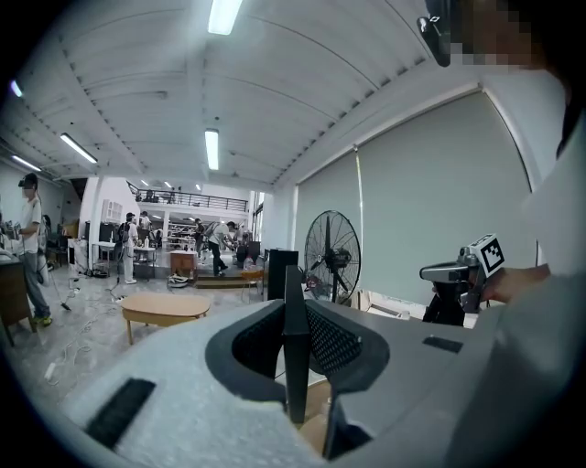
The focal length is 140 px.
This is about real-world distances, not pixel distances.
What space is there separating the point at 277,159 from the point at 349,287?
280.9 cm

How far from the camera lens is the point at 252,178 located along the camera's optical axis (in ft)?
12.158

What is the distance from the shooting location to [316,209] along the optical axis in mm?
2547

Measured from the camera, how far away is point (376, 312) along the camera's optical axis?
1.307 metres

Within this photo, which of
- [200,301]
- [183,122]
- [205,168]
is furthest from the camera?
[205,168]

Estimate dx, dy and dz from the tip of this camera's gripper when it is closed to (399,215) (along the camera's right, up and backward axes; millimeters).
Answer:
(1109, 227, -1113)

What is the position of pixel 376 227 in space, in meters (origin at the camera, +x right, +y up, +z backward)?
(0.982, 0.056, -1.463)

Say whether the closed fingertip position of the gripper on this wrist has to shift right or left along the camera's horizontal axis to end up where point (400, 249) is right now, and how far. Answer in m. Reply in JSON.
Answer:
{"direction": "right", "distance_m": 1.092}

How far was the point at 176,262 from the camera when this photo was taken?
2.666m

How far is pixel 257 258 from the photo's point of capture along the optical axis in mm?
3499

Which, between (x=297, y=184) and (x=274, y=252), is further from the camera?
(x=297, y=184)

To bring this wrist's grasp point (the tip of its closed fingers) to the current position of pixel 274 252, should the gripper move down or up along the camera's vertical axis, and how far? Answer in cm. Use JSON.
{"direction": "down", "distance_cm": 21.1}

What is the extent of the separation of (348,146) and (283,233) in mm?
2339

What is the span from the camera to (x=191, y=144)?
6.672 feet

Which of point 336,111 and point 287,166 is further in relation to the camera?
point 287,166

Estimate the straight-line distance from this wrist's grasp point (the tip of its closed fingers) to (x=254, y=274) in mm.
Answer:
2454

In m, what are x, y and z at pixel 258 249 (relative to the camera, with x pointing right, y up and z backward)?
(-0.999, -0.539, -4.021)

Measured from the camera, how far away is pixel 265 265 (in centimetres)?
188.4

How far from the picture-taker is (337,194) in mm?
2080

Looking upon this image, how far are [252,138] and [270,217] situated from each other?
2.549 meters

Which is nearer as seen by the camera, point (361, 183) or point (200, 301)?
point (200, 301)

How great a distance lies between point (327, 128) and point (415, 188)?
1.536 meters

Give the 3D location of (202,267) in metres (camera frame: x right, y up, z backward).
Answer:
(-2.640, -1.051, -3.605)

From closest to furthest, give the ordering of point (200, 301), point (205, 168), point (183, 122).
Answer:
1. point (200, 301)
2. point (183, 122)
3. point (205, 168)

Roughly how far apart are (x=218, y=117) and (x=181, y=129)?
748mm

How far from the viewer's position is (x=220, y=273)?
3266mm

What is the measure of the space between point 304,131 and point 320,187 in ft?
3.357
